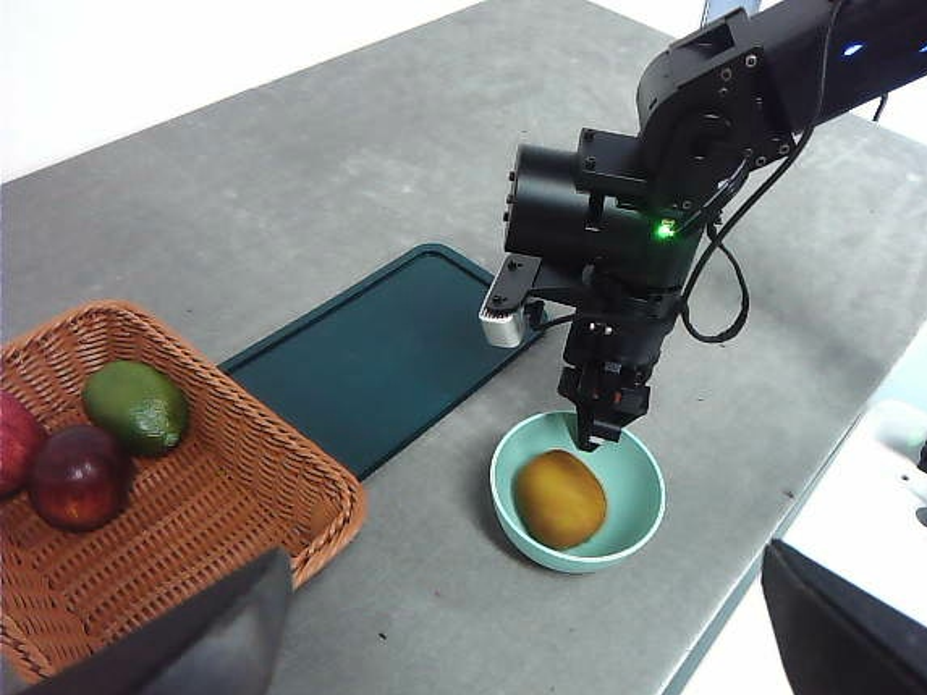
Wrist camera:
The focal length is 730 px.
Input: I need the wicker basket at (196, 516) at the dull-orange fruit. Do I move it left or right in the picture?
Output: right
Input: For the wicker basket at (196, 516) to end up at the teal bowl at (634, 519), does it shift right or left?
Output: right
